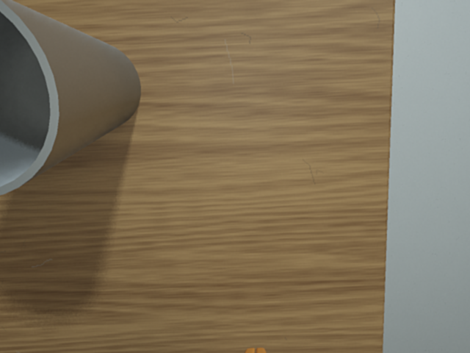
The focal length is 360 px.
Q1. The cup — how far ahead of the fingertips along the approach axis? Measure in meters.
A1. 0.068 m

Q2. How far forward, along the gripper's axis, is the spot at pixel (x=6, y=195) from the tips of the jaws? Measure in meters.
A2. 0.105 m

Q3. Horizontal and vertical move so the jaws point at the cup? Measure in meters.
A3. left by 0.130 m, up by 0.111 m

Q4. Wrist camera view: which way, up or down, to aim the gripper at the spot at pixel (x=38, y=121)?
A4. up

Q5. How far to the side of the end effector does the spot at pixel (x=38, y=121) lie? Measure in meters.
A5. left by 0.123 m

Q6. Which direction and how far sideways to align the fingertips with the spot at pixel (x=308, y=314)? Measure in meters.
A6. right by 0.035 m

